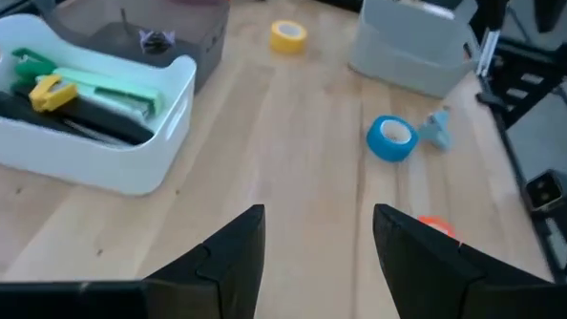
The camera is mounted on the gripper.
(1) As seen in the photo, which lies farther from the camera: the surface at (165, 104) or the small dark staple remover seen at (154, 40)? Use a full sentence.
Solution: Of the surface at (165, 104) and the small dark staple remover seen at (154, 40), the camera is farther from the small dark staple remover seen at (154, 40).
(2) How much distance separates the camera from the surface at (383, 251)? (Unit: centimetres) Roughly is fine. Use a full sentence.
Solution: The surface at (383, 251) has a depth from the camera of 10cm.
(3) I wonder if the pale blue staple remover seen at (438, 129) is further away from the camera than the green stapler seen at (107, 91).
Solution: yes
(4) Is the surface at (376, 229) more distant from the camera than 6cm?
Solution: yes
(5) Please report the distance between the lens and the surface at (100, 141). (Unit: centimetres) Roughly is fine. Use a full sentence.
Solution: The surface at (100, 141) is at a depth of 31cm.
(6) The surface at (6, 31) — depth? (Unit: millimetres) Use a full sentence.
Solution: The surface at (6, 31) is at a depth of 310mm.
